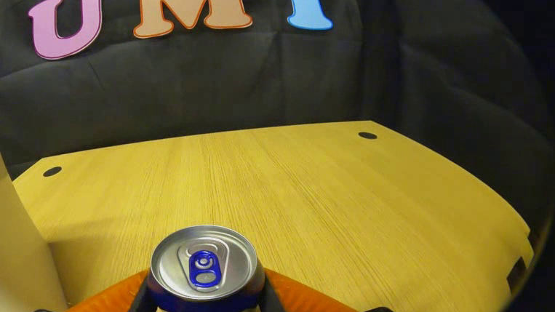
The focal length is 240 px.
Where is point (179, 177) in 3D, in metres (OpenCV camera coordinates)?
(-0.162, 0.040, 0.356)

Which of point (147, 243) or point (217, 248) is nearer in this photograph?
point (217, 248)

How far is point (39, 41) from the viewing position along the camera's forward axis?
32.6 centimetres

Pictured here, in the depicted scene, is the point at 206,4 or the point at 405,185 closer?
the point at 405,185

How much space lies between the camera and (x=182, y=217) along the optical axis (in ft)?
0.85

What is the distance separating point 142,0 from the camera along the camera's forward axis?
1.399 feet

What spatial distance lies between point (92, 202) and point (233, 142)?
32.8cm

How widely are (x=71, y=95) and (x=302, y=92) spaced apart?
712 millimetres

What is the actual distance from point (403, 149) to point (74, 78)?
912mm

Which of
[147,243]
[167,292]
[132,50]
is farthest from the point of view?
[132,50]

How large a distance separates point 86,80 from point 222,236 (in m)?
0.67

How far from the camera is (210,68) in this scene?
58.3cm

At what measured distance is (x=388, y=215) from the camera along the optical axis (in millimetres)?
280

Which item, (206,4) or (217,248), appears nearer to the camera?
(217,248)

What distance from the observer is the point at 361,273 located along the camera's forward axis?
0.19m

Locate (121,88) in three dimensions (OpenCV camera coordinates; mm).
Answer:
(-417, -229, 511)

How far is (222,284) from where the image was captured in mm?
91

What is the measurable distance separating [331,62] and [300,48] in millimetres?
116

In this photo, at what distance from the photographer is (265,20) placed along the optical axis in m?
0.57

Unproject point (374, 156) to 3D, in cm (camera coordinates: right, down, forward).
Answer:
(21.2, -0.3, 46.5)

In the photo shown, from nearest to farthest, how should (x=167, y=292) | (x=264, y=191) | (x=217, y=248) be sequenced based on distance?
(x=167, y=292)
(x=217, y=248)
(x=264, y=191)

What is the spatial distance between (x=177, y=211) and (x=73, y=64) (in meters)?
0.60

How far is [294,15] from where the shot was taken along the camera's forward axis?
1.931ft
